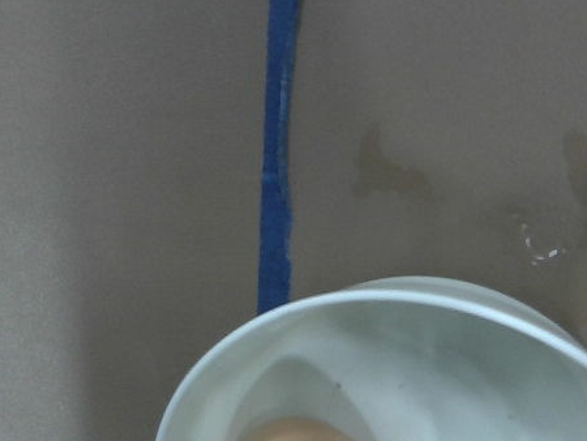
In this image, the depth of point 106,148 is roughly nineteen centimetres.
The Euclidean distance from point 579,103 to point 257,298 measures ten centimetres.
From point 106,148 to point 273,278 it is six centimetres.
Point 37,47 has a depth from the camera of nineteen centimetres.
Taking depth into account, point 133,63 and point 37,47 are three centimetres apart.
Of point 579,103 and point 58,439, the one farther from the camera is point 58,439.
